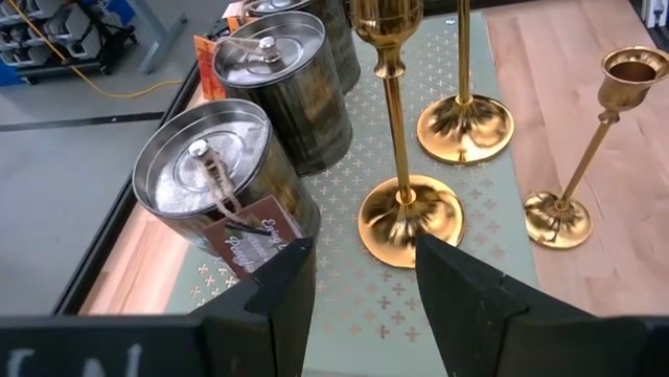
The depth of the point at column 198, row 18 is 116.6 inches.
Comparing how far the point at column 535, row 172 and the point at column 188, row 280 are from the camera, the farther is the point at column 535, row 172.
Comparing how far the point at column 59, row 124 and the point at column 340, row 100 are from the camera, the nearer is the point at column 340, row 100.
In the real scene, the point at column 340, row 100 and the point at column 18, row 138 are separated by 127.0 inches, point to point.
From the lens, the point at column 18, row 138 is about 96.4 inches away.
From the viewpoint of this photo, the point at column 443, row 257 is 3.4 inches away.
Going straight from the point at column 59, row 124 to the point at column 188, row 280 covers 117.5 inches.
